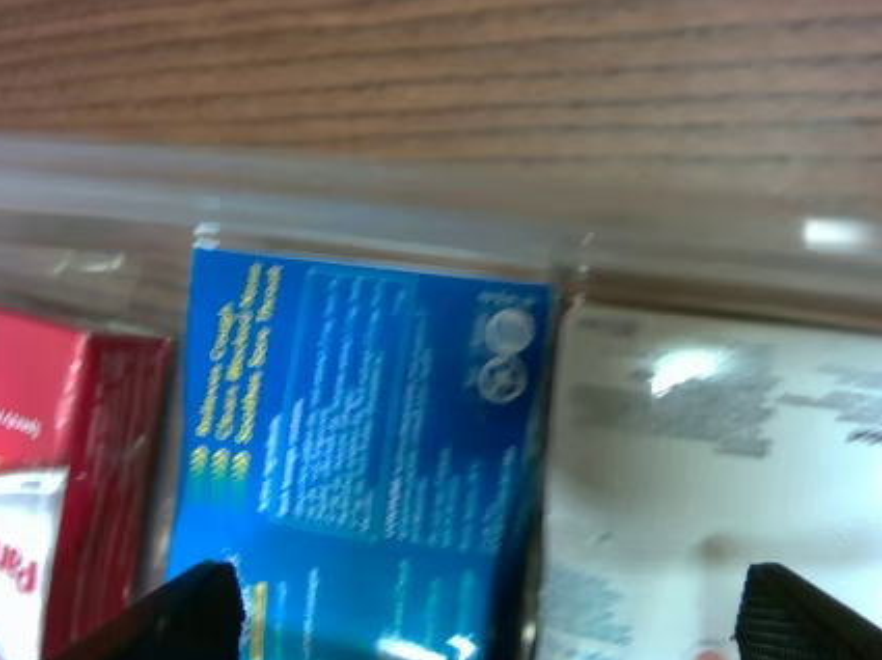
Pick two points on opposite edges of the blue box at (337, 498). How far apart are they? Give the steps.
Real size ≈ 7.4 cm
Endpoints: (182, 484), (525, 517)
Size in pixels = √((525 − 182)² + (517 − 484)²) = 345 px
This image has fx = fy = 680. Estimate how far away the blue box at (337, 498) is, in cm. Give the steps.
Distance = focal length × real size ÷ size in pixels = 680 × 7.4 ÷ 345 = 14.6 cm
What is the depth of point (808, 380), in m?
0.125
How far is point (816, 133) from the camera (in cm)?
15.2
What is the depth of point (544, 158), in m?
0.165
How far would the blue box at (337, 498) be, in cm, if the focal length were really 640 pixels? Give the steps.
Distance = focal length × real size ÷ size in pixels = 640 × 7.4 ÷ 345 = 13.7 cm
